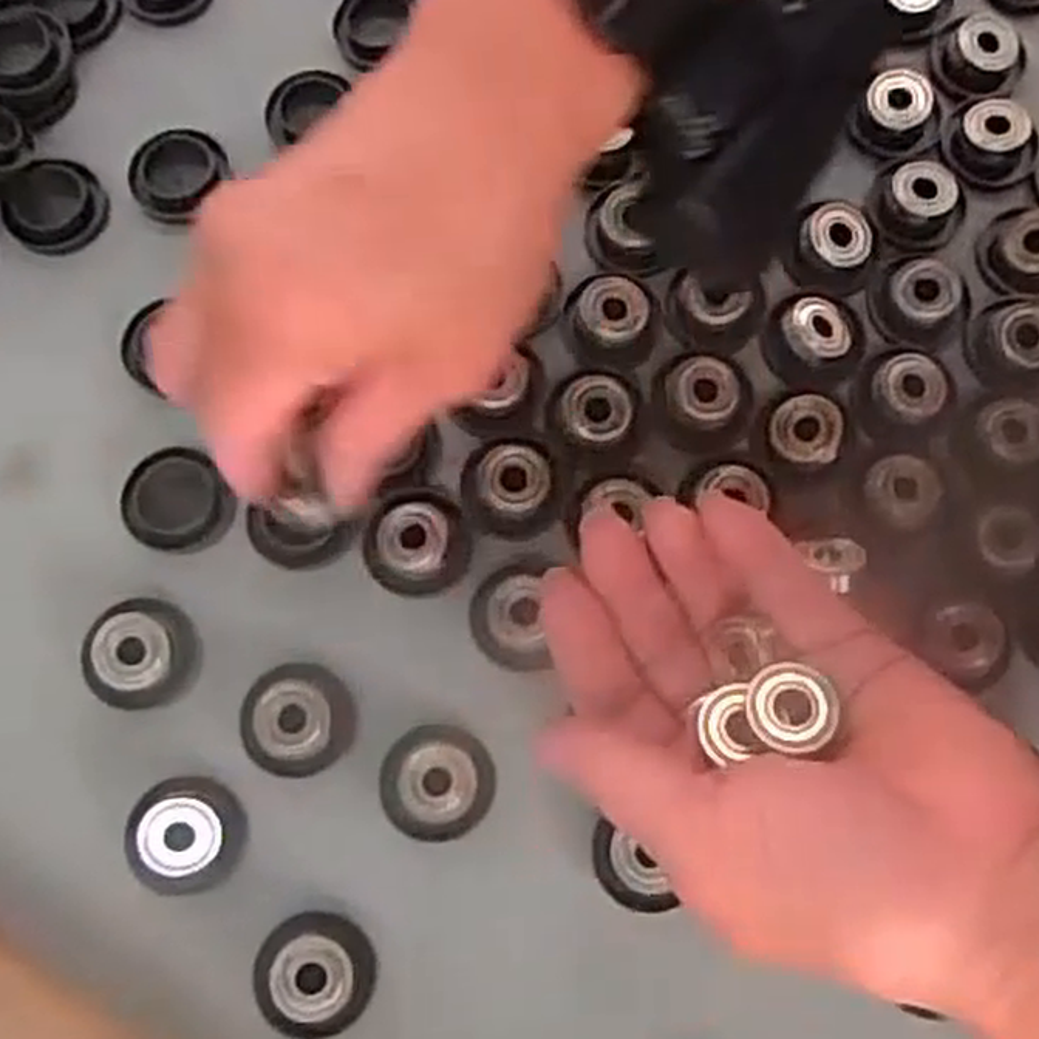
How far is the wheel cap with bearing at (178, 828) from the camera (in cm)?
32.3
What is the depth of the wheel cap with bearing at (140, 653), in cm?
33.7
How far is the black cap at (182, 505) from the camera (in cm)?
35.4
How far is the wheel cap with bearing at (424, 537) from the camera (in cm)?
35.0
